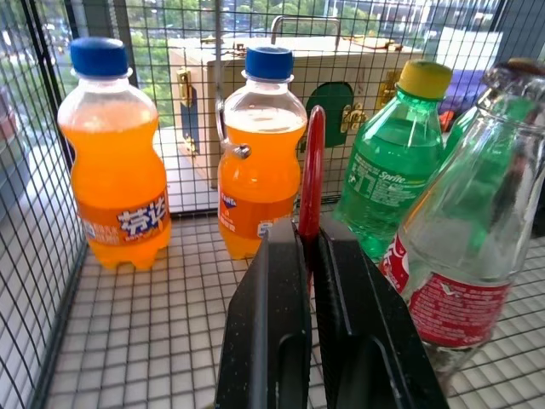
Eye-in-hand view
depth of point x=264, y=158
~23.2 cm.
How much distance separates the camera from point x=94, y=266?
~27.5 cm.
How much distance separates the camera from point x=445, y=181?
~13.8 cm.
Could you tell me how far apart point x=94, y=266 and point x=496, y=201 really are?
~27.9 cm.
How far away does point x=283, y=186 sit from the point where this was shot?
~24.7 cm.
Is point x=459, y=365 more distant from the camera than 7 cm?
Yes.
